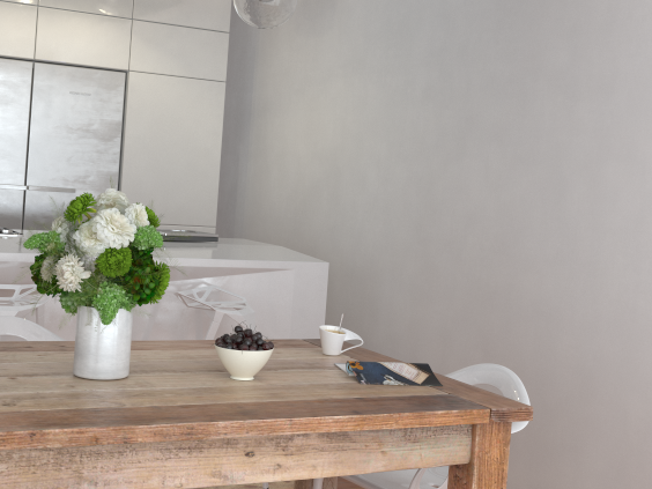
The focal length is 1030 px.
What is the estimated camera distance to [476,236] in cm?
451

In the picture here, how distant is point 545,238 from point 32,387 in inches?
96.0

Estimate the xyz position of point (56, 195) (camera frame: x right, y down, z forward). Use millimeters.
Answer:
(-1580, -284, 5955)

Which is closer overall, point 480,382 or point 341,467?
point 341,467

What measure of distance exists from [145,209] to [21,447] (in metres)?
0.72

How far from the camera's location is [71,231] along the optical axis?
2.28 meters

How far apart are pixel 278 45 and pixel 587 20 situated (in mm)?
2762

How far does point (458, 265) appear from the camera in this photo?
4.63 meters

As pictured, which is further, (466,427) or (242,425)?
(466,427)

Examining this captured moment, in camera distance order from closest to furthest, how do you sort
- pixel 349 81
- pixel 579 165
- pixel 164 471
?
pixel 164 471
pixel 579 165
pixel 349 81

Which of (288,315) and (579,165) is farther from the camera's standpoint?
(288,315)

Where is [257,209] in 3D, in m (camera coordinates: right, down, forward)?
(-0.44, -0.22, 6.52)

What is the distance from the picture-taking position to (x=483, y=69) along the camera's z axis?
450cm

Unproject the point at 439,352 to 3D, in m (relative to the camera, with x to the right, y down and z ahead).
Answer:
(0.52, 0.49, 4.73)

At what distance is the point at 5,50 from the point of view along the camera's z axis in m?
5.73

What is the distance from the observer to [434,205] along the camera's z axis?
4.81 m

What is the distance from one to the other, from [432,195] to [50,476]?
10.2ft

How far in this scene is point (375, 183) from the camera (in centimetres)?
527

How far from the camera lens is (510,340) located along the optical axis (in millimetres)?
4298

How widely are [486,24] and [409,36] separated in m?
0.61

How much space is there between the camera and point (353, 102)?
18.0 feet

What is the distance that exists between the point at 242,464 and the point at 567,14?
8.50 feet

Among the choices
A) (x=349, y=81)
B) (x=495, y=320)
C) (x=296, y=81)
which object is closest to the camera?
(x=495, y=320)
